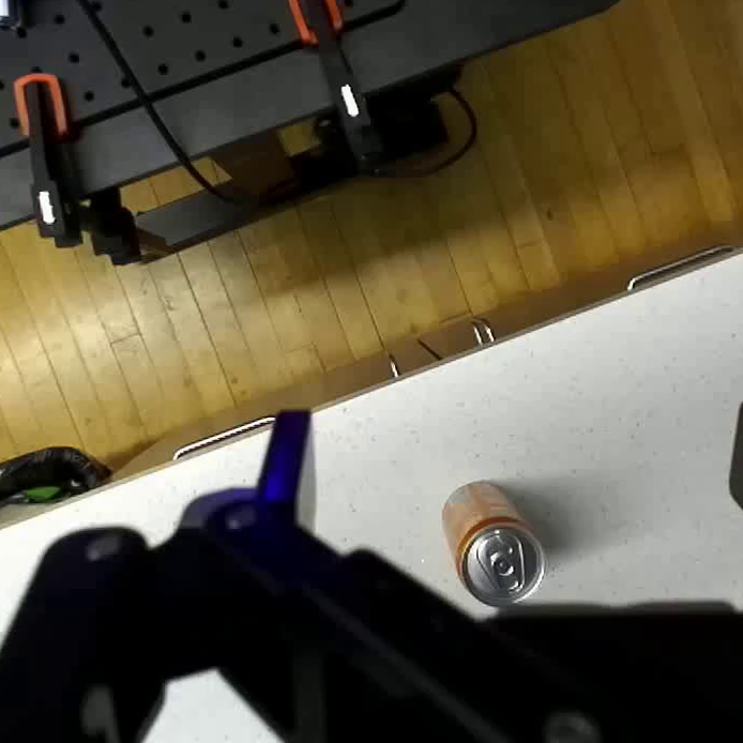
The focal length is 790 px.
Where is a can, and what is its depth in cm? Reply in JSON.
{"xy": [491, 541], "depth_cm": 47.9}
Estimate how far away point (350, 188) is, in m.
1.414
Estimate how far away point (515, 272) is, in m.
1.428
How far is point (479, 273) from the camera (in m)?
1.427
